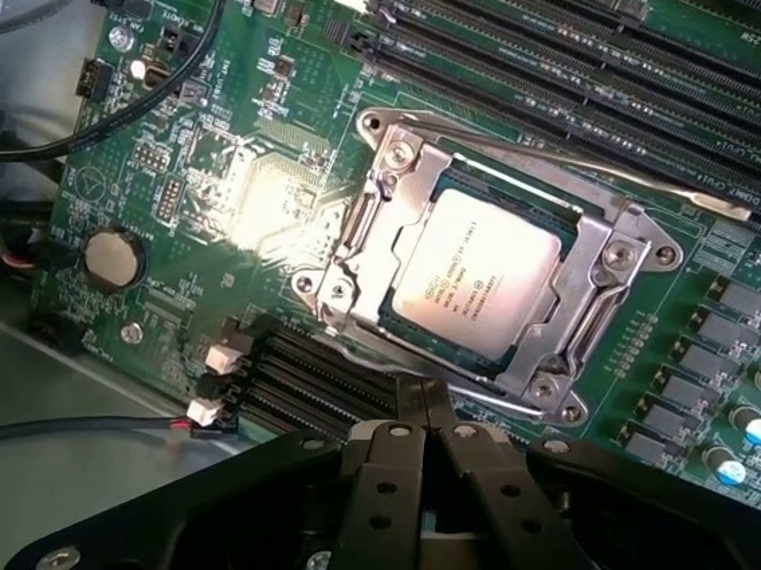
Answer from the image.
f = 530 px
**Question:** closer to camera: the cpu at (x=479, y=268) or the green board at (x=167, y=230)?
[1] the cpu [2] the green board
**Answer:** [1] the cpu

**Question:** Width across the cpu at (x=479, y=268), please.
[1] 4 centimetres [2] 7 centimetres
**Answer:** [1] 4 centimetres

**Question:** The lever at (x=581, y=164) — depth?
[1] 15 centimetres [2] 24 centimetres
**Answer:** [1] 15 centimetres

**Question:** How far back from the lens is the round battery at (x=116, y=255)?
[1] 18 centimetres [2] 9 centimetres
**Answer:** [1] 18 centimetres

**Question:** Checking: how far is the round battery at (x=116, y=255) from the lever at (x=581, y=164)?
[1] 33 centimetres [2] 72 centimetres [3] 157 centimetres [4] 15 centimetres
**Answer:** [4] 15 centimetres

